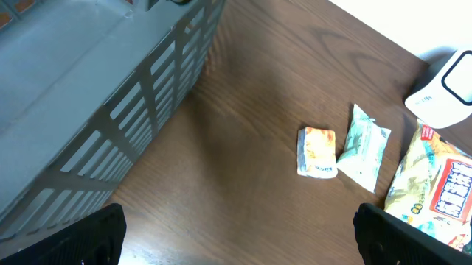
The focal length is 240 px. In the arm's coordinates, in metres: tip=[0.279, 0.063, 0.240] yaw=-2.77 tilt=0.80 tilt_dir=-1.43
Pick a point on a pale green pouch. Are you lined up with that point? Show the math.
Pale green pouch: at (359, 161)
Spot straight below the gripper: (192, 213)
Gap right in the image ≈ 0.242 m
Gap up in the image ≈ 0.078 m
Image right, in the arm's axes = (cos(yaw), sin(yaw)) = (cos(-2.77), sin(-2.77)) = (-0.932, -0.363)
Image up, in the arm's axes = (-sin(yaw), cos(yaw)) = (0.363, -0.932)
Move = gap right × image right + gap up × image up = 0.242 × (-0.932, -0.363) + 0.078 × (0.363, -0.932) = (-0.197, -0.161) m
Target = tip + move = (0.279, 0.063) + (-0.197, -0.161) = (0.082, -0.098) m
Distance to move = √((-0.197)² + (-0.161)²) = 0.254 m
Lined up (within 0.02 m)? 0.254 ≥ 0.02, so no
